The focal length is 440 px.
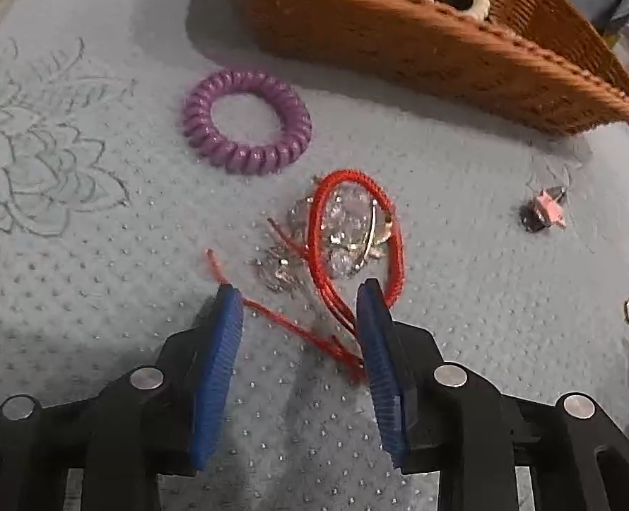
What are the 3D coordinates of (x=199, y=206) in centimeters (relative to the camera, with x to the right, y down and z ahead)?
(-4.0, -1.6, 14.6)

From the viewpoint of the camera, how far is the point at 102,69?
0.532 feet

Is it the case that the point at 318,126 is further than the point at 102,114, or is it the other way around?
the point at 318,126

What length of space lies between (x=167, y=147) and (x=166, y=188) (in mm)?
19

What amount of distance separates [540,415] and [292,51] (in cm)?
19.2

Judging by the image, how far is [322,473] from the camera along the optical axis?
0.381ft

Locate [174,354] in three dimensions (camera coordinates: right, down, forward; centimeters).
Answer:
(-3.0, 2.2, 9.0)

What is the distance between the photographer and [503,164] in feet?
0.72

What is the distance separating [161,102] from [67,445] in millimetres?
140

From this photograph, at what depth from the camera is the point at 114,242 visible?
129mm

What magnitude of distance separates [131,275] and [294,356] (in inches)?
2.19

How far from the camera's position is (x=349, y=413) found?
0.418 feet

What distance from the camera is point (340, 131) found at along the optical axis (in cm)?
18.9

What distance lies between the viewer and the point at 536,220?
204 mm

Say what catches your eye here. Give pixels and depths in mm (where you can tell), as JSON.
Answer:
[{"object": "red cord bracelet", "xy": [355, 259]}, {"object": "purple spiral hair tie", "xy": [245, 127]}, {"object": "brown wicker basket", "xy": [444, 60], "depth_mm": 195}]

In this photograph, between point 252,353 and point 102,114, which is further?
point 102,114

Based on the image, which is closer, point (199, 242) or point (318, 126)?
point (199, 242)

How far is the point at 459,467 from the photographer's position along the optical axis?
6.1cm
